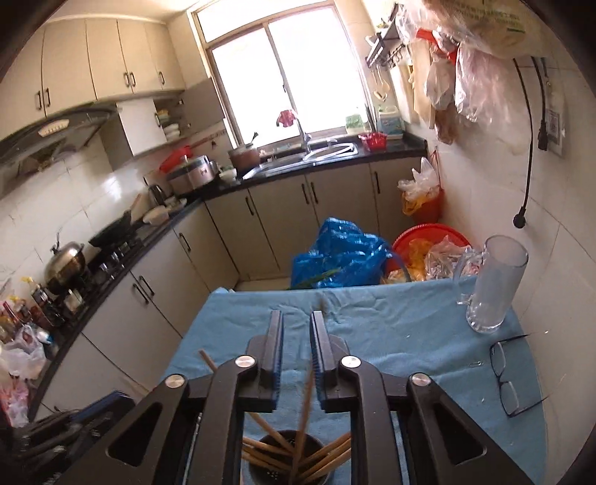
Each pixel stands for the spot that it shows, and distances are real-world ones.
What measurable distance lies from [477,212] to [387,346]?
61.0cm

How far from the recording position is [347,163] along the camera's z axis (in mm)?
1139

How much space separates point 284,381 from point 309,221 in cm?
115.0

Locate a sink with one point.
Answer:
(316, 155)

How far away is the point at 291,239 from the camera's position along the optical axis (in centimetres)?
150.7

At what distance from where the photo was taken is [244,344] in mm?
421

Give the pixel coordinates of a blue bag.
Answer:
(339, 257)

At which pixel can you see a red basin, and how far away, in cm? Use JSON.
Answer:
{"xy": [428, 246], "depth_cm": 72.2}

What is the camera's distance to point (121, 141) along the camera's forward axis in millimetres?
1028

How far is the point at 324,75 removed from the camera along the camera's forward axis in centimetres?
131.9

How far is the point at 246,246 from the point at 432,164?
51.49 inches

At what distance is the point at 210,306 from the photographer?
1.784 ft

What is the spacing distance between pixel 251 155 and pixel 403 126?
44.35 inches

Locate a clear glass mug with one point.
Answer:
(491,287)

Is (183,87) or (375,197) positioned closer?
(375,197)

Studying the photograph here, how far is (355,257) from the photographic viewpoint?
0.641 meters

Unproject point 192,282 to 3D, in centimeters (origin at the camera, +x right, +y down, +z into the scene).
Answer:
(-61.9, 15.6, 129.4)

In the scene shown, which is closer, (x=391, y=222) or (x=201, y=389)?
(x=201, y=389)

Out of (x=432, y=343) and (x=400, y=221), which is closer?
(x=432, y=343)

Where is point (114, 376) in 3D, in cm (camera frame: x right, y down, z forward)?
(-78.8, 52.4, 66.7)

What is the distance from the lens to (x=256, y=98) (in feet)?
4.994
